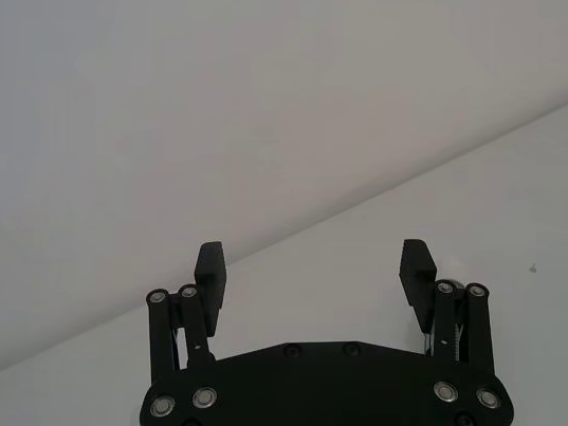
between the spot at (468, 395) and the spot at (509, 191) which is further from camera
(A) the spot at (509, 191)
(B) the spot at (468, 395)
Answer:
A
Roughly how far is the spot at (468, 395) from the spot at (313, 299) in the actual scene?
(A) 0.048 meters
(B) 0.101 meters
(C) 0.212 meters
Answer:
C
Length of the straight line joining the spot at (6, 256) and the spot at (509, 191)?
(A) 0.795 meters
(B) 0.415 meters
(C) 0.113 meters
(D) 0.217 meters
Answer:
B
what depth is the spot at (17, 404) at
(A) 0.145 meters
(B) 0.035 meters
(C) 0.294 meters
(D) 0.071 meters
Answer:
C
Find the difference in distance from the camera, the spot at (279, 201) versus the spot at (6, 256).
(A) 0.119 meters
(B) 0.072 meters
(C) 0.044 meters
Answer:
B
